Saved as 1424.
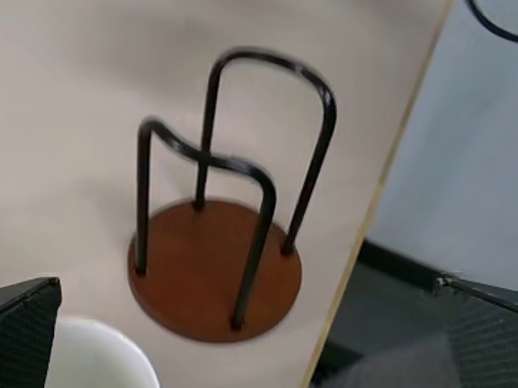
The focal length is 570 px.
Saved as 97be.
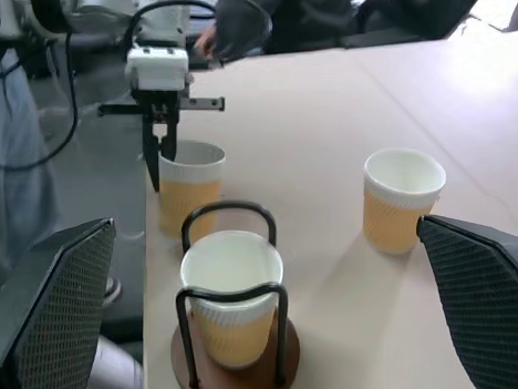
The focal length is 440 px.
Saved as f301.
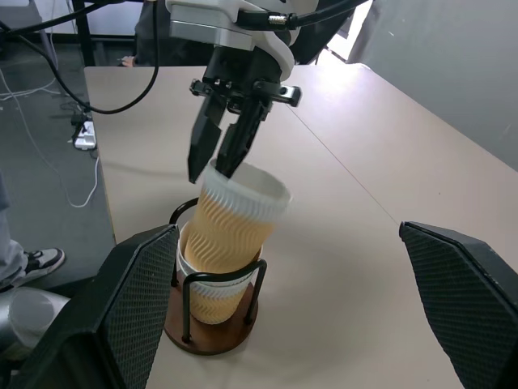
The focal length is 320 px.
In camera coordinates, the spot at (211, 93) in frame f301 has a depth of twenty-four centimetres.
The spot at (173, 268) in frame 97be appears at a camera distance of forty-two centimetres.
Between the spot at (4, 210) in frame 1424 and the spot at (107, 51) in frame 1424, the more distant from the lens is the spot at (107, 51) in frame 1424.
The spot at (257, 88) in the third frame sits twenty-two centimetres from the camera.
